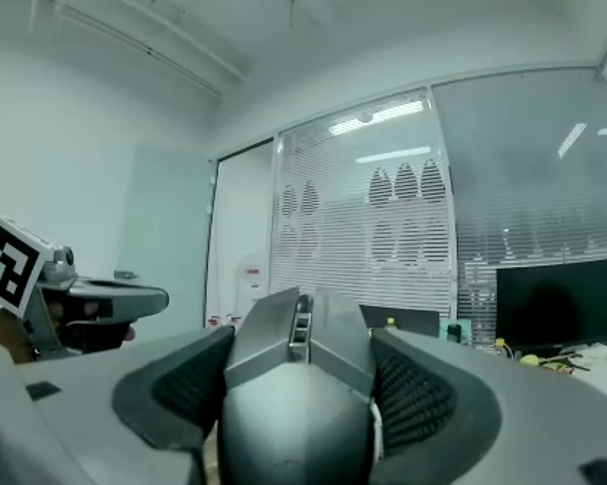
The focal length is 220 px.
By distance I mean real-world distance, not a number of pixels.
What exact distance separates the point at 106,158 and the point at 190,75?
4.358 feet

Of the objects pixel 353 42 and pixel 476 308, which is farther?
pixel 353 42

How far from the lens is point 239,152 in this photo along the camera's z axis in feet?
6.61

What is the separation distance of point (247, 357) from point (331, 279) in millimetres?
1344

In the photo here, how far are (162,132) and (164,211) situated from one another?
0.81 m

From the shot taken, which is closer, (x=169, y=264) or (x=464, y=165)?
(x=464, y=165)

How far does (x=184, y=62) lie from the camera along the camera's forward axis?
1.76 m

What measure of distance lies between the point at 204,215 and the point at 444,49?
8.304 feet

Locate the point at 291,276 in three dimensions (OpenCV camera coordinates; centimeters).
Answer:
(-8.9, 24.7, 157.5)

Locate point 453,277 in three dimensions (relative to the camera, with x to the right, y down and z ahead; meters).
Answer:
(0.745, 0.193, 0.969)

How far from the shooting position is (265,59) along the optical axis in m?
1.93

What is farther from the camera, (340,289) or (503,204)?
(340,289)

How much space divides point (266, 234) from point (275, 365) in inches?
63.07

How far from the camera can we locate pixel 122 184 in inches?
61.32

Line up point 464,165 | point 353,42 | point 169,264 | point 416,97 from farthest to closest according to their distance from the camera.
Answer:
point 169,264
point 353,42
point 416,97
point 464,165

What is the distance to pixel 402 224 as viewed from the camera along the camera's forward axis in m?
1.18

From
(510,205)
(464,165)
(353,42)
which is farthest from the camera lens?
(353,42)

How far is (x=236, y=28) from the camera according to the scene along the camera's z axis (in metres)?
1.52

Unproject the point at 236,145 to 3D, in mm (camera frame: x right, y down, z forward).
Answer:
(-686, -973, 2008)

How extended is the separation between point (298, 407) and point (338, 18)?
2581mm

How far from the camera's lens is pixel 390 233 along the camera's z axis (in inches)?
47.75

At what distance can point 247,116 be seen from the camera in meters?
1.96

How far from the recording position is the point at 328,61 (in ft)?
4.83
